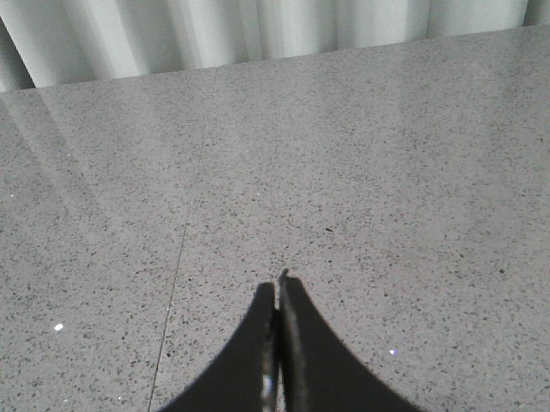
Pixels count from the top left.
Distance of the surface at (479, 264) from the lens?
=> I'd say 305 mm.
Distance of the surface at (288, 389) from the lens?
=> I'd say 87 mm.
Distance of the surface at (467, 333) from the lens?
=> I'd say 267 mm.
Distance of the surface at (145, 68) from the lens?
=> I'd say 634 mm.
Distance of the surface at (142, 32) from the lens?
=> I'd say 607 mm.
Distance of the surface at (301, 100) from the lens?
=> I'd say 520 mm.
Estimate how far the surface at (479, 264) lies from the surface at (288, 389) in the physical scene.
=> I get 262 mm.
